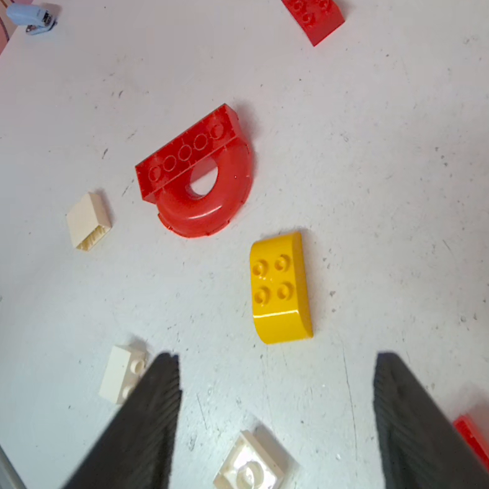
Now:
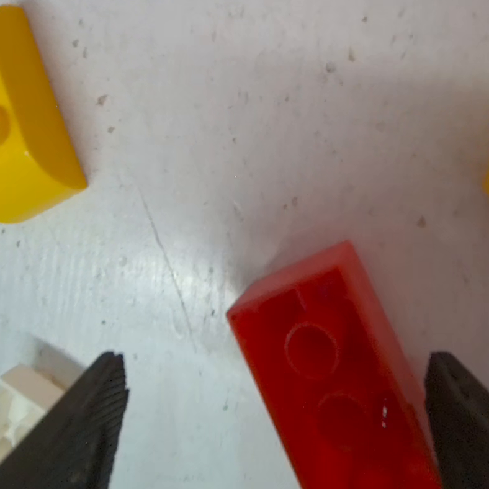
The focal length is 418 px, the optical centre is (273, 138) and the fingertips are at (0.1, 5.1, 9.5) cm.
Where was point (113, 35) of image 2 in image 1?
[346, 262]
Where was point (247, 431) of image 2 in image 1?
out of view
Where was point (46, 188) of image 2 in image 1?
[298, 331]
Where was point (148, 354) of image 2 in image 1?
[325, 452]
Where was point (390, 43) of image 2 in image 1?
out of view
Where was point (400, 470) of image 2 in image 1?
out of view
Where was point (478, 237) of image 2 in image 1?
out of view
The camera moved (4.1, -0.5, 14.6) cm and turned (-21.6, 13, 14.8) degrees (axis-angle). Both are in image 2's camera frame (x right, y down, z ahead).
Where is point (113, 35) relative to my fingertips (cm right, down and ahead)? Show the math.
In image 1: (346, 262)
Lens distortion: small
With the camera's turn undone = (346, 262) rotated by (21.6, -13, -14.8) degrees = (257, 92)
Shift in x = 257 - 113 = 144 px
Pixels from centre = 257 - 273 = -16 px
Depth = (focal length * move right - pixels from centre * move ahead) / shift = (418 * 4.1 - (-16) * 14.6) / 144 = (1713.8 - (-233.6)) / 144 = 1947.4 / 144 = 13.5 cm
Right of the camera ~ -5.1 cm
Down from the camera ~ -3.1 cm
From the fingertips = (right, down, depth) - fingertips = (-5.1, -3.1, 13.5) - (0.1, 5.1, 9.5) = (-5.2, -8.2, 4.0) cm
Between the fingers? no
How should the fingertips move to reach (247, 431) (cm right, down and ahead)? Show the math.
In image 1: out of view, so can't triangulate
Depth ~ 12.9 cm
Right of the camera ~ -0.8 cm
Down from the camera ~ 8.4 cm
From the fingertips = (right, down, depth) - fingertips = (-0.8, 8.4, 12.9) - (0.1, 5.1, 9.5) = (-0.9, 3.3, 3.4) cm
Between the fingers? no
